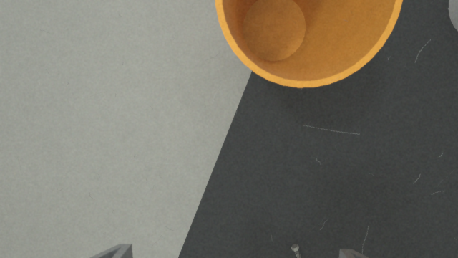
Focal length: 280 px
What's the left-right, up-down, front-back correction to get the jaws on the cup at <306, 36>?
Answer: right: 2.2 inches; up: 3.5 inches; forward: 5.7 inches
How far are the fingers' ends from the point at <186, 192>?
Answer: about 6.6 inches
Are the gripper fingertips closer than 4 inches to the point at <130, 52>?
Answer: no
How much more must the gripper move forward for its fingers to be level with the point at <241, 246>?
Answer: about 6.0 inches
